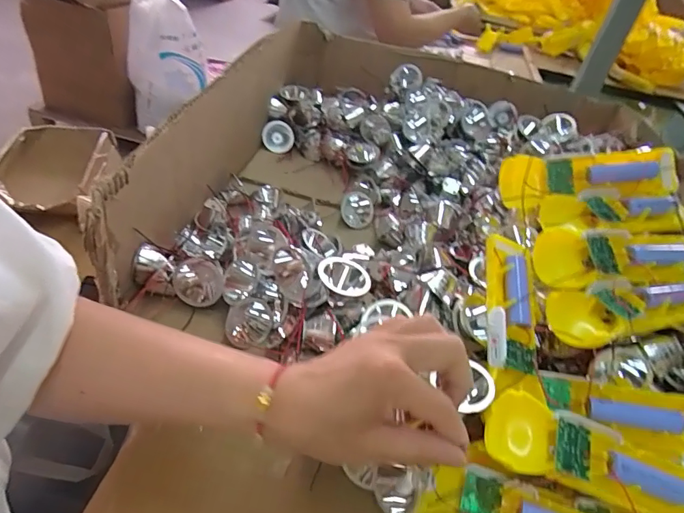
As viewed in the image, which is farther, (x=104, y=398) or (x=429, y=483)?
(x=429, y=483)

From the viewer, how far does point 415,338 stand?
267 millimetres

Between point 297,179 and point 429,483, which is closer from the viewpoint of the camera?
point 429,483

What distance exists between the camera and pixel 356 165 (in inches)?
24.28

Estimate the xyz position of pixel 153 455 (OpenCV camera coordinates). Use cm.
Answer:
(-13.1, 13.8, 31.2)

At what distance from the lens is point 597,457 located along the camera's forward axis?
0.296 metres

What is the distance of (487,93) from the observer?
0.663 meters

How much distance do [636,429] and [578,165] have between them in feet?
0.765

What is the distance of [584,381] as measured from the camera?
0.346 meters

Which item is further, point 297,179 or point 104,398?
point 297,179

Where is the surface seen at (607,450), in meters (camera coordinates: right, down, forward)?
(0.174, 0.127, 0.299)

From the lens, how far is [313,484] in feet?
1.066

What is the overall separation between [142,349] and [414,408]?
0.530ft

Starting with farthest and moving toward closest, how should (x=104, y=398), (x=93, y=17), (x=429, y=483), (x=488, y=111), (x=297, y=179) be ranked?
(x=93, y=17) > (x=488, y=111) > (x=297, y=179) > (x=429, y=483) > (x=104, y=398)

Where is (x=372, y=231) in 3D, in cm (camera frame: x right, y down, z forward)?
(3.8, -3.1, 56.2)

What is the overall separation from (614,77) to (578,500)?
107.3 centimetres

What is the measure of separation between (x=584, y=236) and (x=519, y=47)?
3.096 ft

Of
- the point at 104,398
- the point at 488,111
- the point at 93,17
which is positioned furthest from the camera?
the point at 93,17

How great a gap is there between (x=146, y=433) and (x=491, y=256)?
0.303m

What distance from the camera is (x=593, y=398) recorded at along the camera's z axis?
338mm

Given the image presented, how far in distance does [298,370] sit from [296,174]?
0.391 m

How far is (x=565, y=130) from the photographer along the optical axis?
1.959 ft

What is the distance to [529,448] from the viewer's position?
0.311 m
